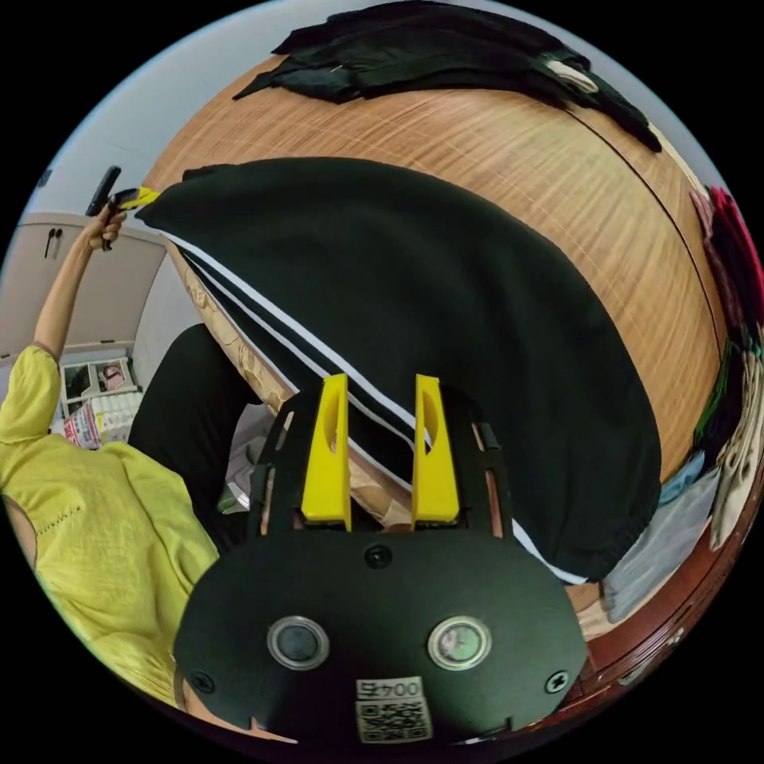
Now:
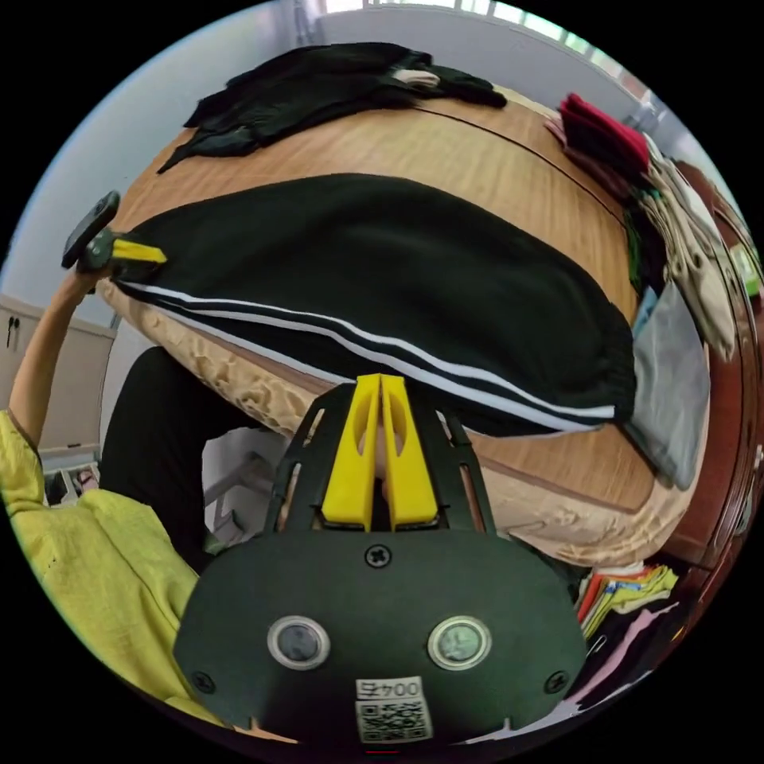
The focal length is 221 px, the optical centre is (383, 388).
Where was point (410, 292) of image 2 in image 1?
[496, 425]
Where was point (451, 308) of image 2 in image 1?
[525, 455]
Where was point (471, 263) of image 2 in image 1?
[571, 411]
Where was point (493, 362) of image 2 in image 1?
[529, 509]
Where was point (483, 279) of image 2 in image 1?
[570, 433]
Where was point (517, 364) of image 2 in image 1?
[547, 516]
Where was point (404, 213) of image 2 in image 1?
[536, 315]
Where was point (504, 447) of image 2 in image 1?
hidden
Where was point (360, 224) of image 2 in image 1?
[478, 309]
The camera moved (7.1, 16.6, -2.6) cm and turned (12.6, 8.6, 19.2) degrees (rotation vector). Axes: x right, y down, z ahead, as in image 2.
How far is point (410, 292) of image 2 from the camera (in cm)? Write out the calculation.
Same point in image 1: (496, 425)
Lens distortion: too large to triangulate
Depth by eye ≈ 25.0 cm
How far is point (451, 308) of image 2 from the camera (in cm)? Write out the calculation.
Same point in image 1: (525, 455)
Lens distortion: too large to triangulate
Depth by eye ≈ 24.8 cm
